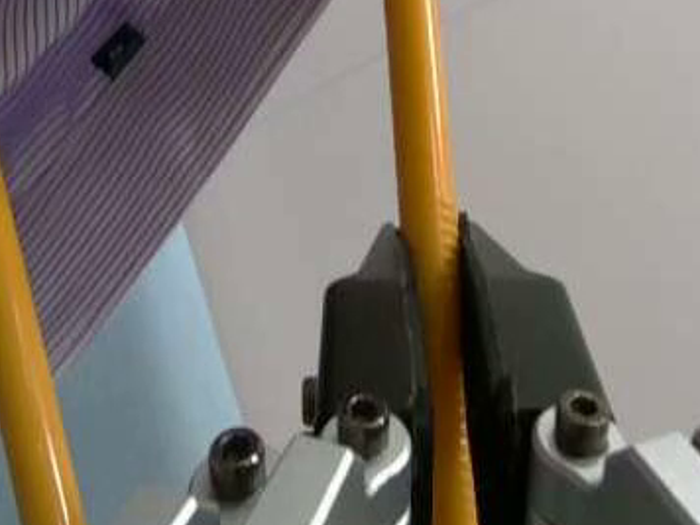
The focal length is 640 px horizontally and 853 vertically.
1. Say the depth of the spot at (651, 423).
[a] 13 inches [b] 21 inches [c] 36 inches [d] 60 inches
[b]
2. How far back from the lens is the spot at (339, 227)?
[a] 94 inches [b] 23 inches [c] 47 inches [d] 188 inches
[b]
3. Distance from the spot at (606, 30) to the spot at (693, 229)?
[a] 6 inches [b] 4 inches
[a]
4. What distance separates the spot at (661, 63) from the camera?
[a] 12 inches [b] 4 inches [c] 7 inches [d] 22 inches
[d]
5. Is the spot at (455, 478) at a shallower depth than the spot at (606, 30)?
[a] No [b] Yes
[b]
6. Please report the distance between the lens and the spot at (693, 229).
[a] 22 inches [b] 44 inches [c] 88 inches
[a]
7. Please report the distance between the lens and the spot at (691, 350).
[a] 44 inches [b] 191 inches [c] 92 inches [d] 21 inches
[d]
